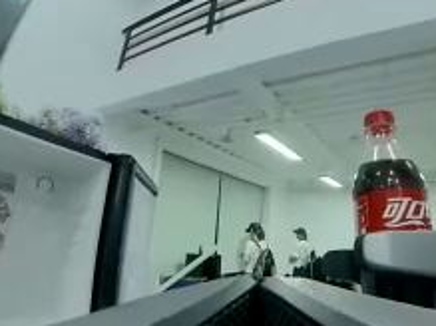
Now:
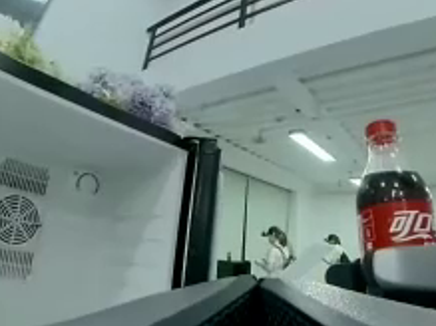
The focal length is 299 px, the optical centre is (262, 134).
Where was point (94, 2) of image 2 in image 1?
[72, 4]
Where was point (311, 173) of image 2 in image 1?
[283, 171]
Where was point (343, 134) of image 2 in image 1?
[309, 134]
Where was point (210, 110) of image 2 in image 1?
[181, 109]
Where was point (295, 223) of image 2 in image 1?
[268, 218]
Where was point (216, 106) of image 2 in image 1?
[186, 106]
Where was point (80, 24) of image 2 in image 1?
[58, 25]
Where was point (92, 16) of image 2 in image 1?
[70, 18]
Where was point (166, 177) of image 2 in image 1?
[96, 182]
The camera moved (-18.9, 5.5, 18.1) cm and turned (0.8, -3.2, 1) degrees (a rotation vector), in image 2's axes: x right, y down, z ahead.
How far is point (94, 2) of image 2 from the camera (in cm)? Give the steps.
Match in image 1: (72, 4)
Lens distortion: too large to triangulate
Depth by eye ≈ 326.3 cm
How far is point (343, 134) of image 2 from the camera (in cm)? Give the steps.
Match in image 1: (309, 134)
Lens distortion: small
Corrected for the turn = (309, 134) rotated by (-0.8, 3.2, -1) degrees = (326, 137)
Disparity in x = 326 - 343 = -17 px
Pixels from centre = 326 - 262 = 64 px
Depth = (focal length * move right - pixels from centre * move ahead) / disparity = (299 * (-18.9) - 64 * 18.1) / (-17) = (-5651.1 - 1158.4) / (-17) = -6809.5 / (-17) = 400.6 cm
